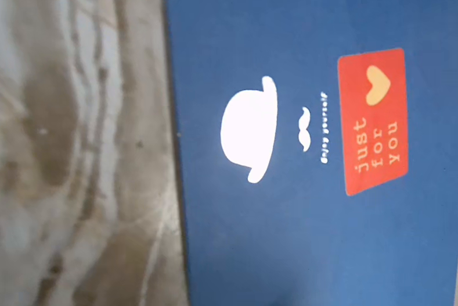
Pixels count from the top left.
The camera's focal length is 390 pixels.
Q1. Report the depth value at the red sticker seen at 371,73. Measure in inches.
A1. ~4.4 inches

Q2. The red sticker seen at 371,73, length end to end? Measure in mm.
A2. ~37 millimetres

